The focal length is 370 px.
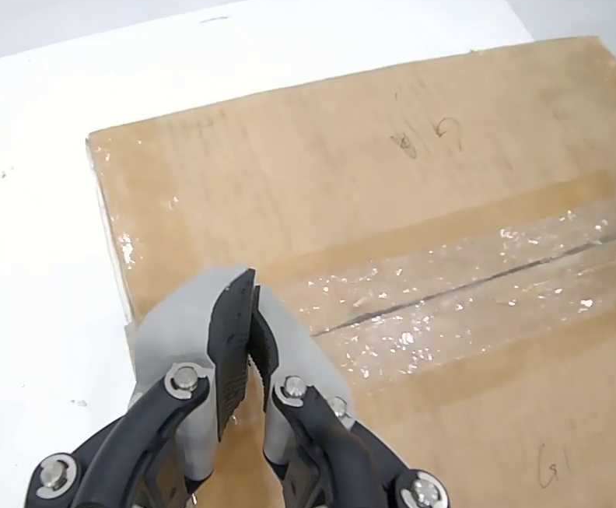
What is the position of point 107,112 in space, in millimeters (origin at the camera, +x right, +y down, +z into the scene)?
(-190, -140, 339)

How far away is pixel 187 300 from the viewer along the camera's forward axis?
9.8 cm

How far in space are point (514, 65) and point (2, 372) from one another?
404 millimetres

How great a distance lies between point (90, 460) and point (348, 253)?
0.133 m

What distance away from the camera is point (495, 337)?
183 mm

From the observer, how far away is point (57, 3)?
3.468ft

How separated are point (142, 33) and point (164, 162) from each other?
30.4cm

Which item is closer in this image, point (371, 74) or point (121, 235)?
point (121, 235)

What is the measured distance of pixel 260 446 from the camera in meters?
0.131

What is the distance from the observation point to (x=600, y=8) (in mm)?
1702

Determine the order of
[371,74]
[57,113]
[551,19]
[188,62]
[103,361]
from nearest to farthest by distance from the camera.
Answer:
[371,74], [103,361], [57,113], [188,62], [551,19]

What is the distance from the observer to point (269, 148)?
0.599ft

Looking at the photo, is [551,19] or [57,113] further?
[551,19]

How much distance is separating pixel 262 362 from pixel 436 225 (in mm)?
120

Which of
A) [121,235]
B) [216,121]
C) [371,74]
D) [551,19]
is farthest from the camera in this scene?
[551,19]

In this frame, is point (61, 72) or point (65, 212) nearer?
point (65, 212)

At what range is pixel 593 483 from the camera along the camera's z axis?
174 mm

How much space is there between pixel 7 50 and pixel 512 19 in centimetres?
124.1

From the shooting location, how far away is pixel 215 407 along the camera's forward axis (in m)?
0.087

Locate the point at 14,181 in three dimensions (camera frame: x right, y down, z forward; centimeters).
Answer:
(-26.2, -7.0, 29.2)

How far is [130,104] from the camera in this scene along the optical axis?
13.71 inches

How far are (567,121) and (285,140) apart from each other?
15.9 cm

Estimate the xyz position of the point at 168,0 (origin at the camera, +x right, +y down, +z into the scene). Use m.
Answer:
(-0.432, -0.804, 1.163)
